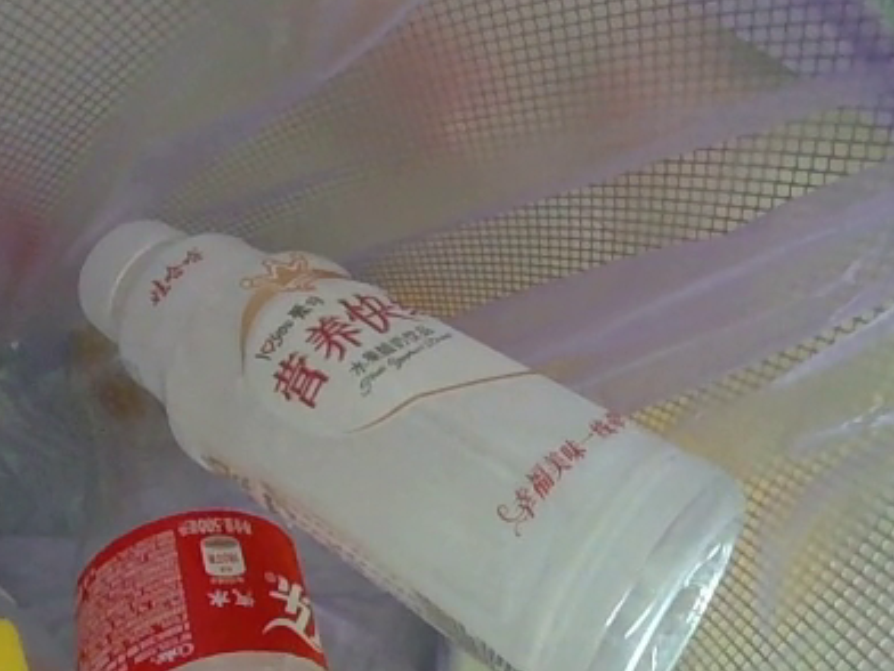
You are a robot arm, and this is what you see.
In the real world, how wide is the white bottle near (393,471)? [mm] 60 mm
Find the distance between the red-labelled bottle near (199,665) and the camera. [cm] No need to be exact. 21 cm
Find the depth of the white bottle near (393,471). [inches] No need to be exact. 8 in
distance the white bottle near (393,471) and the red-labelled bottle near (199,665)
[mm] 65 mm
